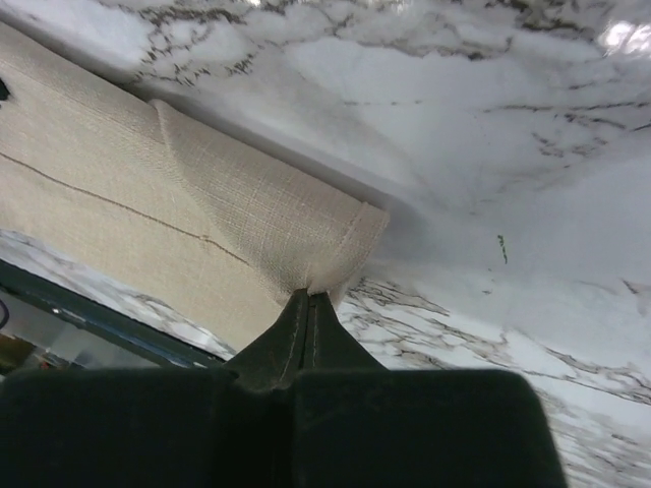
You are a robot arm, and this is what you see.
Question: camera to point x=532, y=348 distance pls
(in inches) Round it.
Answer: 6 inches

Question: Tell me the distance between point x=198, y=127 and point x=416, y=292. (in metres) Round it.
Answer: 0.10 metres

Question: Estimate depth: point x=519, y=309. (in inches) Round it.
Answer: 6 inches

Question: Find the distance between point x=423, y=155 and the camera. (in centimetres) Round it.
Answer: 11 centimetres

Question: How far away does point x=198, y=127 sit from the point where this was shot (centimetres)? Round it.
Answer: 13 centimetres

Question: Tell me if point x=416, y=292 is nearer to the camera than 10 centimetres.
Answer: nope

